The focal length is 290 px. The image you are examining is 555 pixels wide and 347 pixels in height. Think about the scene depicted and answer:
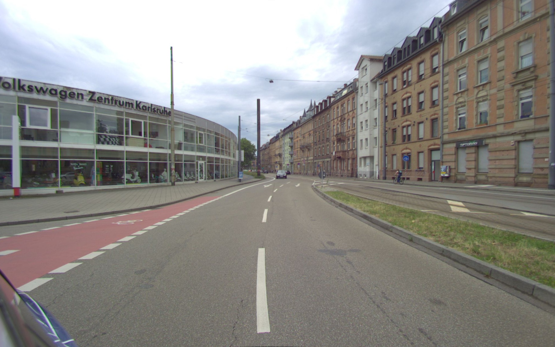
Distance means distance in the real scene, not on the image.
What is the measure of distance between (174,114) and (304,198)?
1843cm

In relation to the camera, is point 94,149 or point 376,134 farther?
point 376,134

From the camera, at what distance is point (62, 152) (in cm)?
2121

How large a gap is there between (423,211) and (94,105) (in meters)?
22.9

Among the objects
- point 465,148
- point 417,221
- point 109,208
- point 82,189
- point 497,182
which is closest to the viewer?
point 417,221

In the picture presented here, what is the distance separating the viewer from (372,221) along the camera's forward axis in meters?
7.95

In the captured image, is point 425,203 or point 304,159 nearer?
point 425,203

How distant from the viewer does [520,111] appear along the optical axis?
2145 cm

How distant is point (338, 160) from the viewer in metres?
58.1

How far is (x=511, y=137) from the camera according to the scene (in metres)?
21.9

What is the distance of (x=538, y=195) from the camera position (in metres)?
16.2

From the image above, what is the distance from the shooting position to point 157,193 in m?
19.3

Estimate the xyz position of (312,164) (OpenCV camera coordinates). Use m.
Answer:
(10.27, -2.13, 76.18)

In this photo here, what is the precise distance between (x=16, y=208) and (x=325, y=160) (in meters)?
56.8

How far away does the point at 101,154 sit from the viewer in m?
23.1

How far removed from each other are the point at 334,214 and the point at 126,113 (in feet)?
70.9

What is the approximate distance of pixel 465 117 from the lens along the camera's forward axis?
2626cm

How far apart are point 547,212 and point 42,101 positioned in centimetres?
2736

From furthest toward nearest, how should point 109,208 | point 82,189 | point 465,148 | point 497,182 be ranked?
point 465,148 > point 497,182 > point 82,189 > point 109,208

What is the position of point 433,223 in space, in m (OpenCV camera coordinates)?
(3.58, 1.11, 6.46)

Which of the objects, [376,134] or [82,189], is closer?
[82,189]

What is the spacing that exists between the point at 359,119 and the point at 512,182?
86.8ft

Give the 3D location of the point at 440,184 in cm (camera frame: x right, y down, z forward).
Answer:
(1539, 108, 2647)
